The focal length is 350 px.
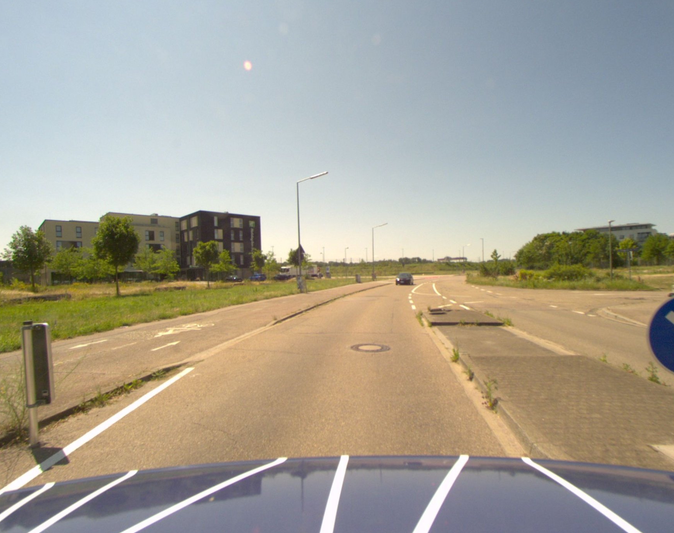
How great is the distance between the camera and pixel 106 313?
1488 cm

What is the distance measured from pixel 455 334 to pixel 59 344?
382 inches

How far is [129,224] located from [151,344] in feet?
80.3

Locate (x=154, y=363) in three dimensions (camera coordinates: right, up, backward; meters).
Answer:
(-3.44, -1.83, -6.69)

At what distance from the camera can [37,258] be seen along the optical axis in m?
35.9

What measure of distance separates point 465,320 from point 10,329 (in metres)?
14.1

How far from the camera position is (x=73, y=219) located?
2954 inches

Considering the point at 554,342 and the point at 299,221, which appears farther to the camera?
the point at 299,221

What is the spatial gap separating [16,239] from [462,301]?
41.9 m

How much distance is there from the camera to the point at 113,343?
8718mm

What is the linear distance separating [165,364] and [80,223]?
8436cm

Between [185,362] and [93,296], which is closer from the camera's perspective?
[185,362]

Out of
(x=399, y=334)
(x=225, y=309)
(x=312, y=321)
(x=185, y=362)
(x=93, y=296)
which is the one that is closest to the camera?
(x=185, y=362)

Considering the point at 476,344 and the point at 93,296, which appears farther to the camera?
the point at 93,296

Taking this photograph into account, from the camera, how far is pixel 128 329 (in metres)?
10.4

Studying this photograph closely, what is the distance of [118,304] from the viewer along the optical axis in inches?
783

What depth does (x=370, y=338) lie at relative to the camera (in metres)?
8.92

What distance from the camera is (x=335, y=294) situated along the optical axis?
25.6m

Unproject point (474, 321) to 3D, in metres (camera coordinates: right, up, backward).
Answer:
(4.31, -1.72, -10.85)

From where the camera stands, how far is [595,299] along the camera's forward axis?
19.2 m

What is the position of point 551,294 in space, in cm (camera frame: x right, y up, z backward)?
(1477, -195, -2378)

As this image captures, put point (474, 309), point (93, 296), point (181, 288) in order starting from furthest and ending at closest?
point (181, 288) → point (93, 296) → point (474, 309)

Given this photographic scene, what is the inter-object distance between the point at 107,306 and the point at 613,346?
20.6m
